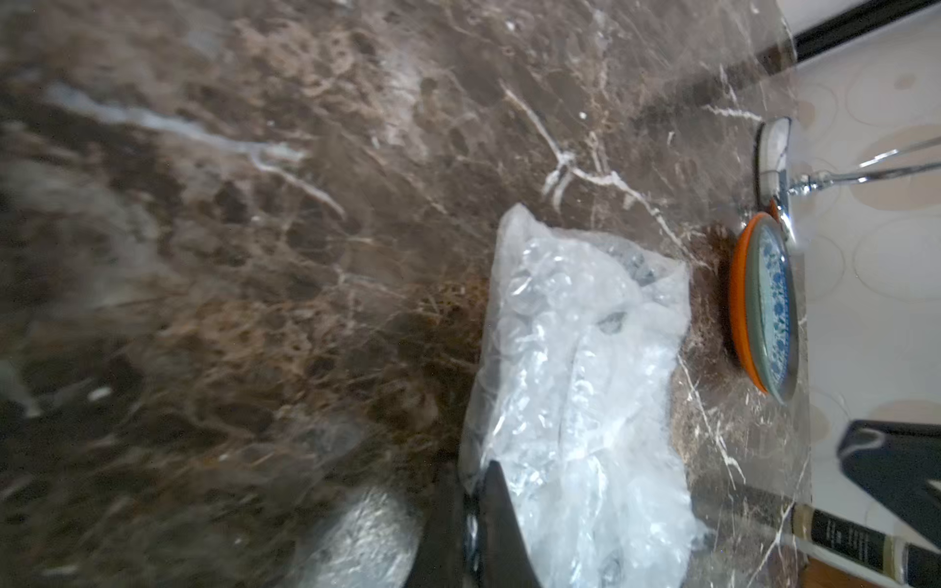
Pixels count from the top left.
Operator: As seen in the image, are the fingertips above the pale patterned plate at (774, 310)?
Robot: no
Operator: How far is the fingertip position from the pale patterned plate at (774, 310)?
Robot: 39.0 centimeters
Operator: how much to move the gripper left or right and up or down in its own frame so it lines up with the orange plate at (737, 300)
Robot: 21.1 centimeters right, 3.1 centimeters down
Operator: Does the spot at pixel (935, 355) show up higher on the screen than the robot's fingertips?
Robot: yes
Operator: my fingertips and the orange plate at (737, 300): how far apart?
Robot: 26.9 centimeters
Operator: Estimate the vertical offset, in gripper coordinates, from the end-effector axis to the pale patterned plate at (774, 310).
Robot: 7.5 centimeters down
